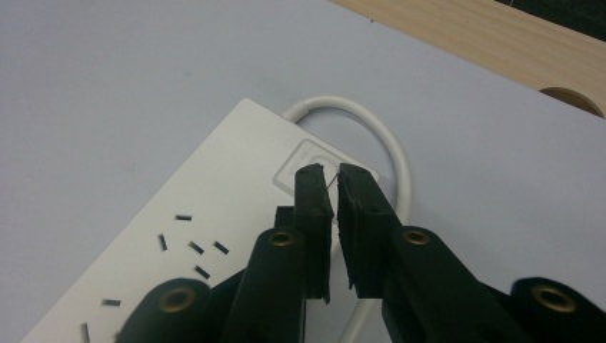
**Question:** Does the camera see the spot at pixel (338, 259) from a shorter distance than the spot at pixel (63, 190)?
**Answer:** Yes

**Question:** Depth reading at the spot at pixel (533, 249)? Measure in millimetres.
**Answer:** 156 millimetres

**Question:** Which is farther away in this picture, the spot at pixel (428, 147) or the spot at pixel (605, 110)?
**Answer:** The spot at pixel (605, 110)

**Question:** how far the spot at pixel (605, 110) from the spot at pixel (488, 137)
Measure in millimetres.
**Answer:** 101 millimetres

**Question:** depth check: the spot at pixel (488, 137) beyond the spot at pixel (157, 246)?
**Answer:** Yes

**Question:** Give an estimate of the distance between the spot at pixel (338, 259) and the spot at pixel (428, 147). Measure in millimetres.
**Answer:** 85 millimetres

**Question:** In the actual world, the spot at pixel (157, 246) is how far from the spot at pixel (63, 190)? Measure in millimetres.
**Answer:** 86 millimetres

